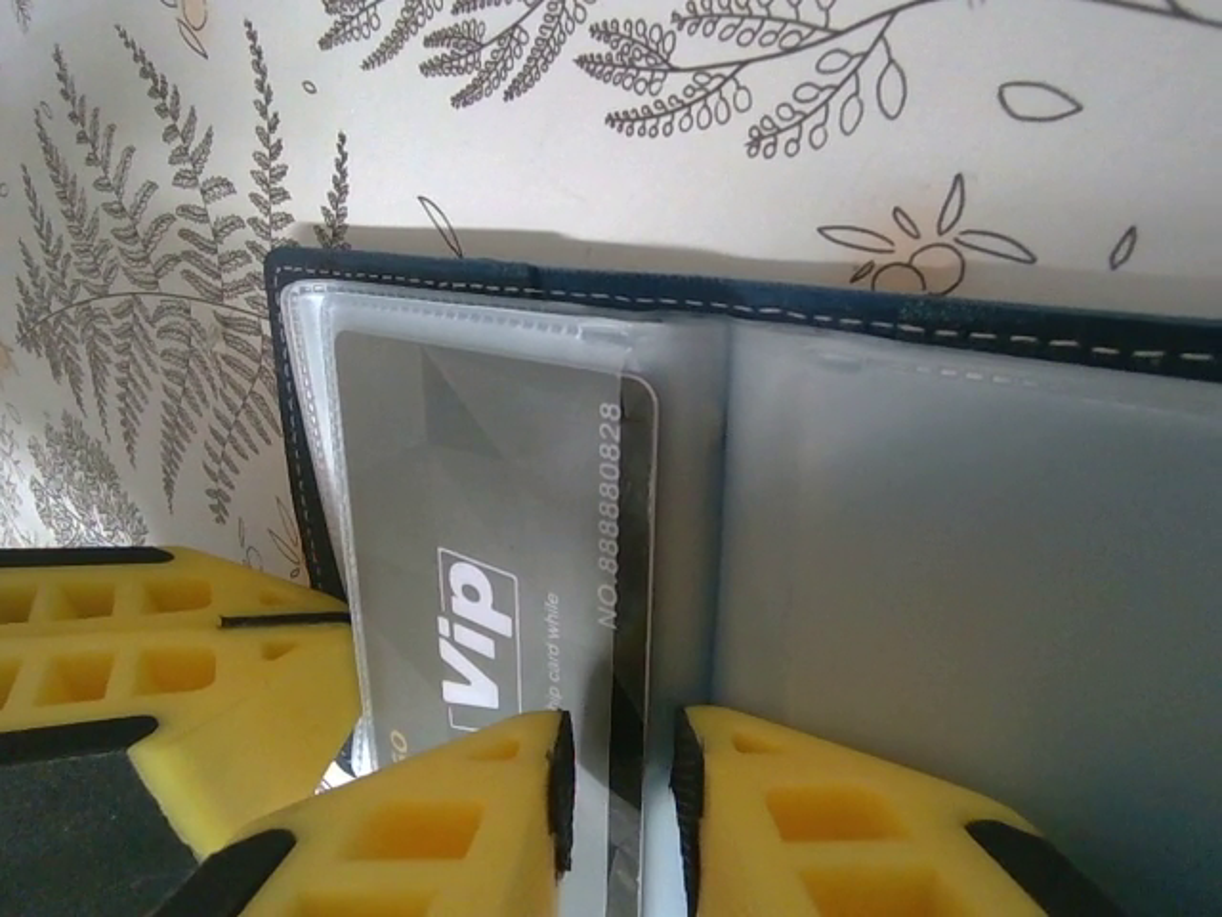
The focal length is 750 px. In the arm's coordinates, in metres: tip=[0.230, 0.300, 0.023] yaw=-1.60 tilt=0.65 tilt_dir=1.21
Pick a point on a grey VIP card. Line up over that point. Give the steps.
Grey VIP card: at (503, 469)
Where the gripper would land: (626, 742)
Gap right in the picture: about -0.015 m
Gap up in the picture: about 0.035 m
Picture right, in the arm's axes = (cos(yaw), sin(yaw)) = (cos(-1.60), sin(-1.60)) = (-0.029, -1.000)
Picture up, in the arm's axes = (-sin(yaw), cos(yaw)) = (1.000, -0.029)
Move = gap right * picture right + gap up * picture up = -0.015 * (-0.029, -1.000) + 0.035 * (1.000, -0.029) = (0.035, 0.014) m
Goal = tip + move = (0.230, 0.300) + (0.035, 0.014) = (0.265, 0.314) m
Distance to move = sqrt(0.035^2 + 0.014^2) = 0.038 m
Already lined up (within 0.02 m)? 0.038 >= 0.02, so no
